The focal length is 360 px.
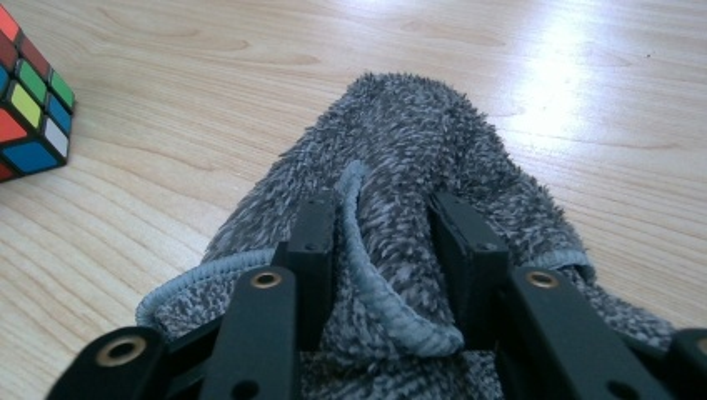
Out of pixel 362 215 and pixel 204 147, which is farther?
pixel 204 147

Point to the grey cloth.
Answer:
(417, 135)

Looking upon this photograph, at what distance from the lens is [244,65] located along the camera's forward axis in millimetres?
215

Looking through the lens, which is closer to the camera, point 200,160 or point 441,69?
point 200,160

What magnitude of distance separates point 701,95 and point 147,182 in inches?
10.63

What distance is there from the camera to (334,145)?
13.3 centimetres

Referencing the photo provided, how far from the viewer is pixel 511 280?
68 mm

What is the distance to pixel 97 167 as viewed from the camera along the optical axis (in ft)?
0.554

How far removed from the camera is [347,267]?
0.082 m

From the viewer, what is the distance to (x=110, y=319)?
0.406 ft

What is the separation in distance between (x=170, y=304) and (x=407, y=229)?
0.211ft

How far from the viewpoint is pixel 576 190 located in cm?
14.8

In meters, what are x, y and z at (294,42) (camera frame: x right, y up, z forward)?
(-0.037, 0.099, 0.228)

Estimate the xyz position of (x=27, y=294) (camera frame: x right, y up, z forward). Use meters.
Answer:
(-0.118, -0.034, 0.131)

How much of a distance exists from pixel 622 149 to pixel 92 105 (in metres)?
0.268

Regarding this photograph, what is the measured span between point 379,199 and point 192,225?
0.089m

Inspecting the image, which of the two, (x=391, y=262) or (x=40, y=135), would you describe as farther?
(x=40, y=135)

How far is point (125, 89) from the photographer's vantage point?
0.206 metres
